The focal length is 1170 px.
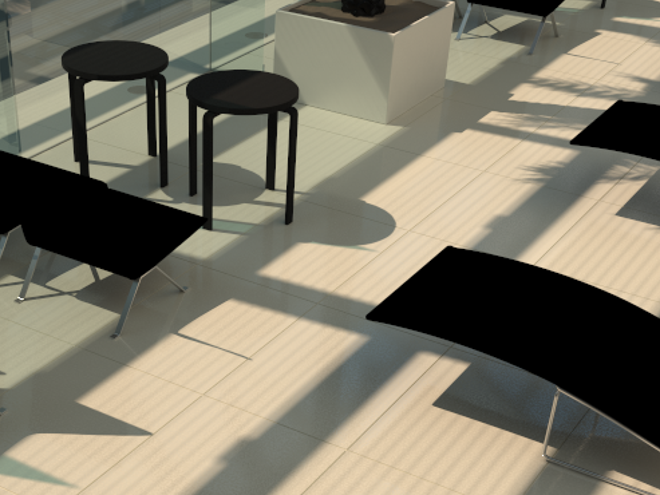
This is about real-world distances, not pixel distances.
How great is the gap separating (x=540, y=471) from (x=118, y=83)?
4945 millimetres

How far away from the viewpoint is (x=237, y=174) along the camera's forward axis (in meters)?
8.23

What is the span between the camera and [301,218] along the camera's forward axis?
7.66m

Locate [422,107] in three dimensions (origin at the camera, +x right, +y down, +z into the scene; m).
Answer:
(0.69, -1.03, 9.54)

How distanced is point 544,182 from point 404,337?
7.83 feet

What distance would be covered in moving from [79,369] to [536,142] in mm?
4337

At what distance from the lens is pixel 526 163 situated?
28.4 feet

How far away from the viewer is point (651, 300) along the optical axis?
273 inches

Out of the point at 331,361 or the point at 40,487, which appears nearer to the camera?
the point at 40,487

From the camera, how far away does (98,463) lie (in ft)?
17.1

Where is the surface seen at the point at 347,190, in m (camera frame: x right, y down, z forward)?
(0.11, -0.36, 8.09)

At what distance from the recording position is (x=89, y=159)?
27.3 ft

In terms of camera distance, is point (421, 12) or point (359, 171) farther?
point (421, 12)

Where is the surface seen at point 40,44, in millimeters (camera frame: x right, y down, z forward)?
(-1934, -1326, 8154)

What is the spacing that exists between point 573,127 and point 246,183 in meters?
2.68

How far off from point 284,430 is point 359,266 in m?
1.77

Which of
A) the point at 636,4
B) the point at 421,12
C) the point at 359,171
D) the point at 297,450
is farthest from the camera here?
the point at 636,4

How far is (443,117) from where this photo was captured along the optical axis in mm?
9376

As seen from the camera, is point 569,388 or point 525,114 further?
point 525,114

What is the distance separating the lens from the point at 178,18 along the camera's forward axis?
31.2ft

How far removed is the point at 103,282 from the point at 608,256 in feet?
10.00

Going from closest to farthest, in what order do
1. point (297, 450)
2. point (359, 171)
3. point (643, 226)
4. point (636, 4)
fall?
point (297, 450) < point (643, 226) < point (359, 171) < point (636, 4)

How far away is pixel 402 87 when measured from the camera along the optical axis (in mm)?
9243
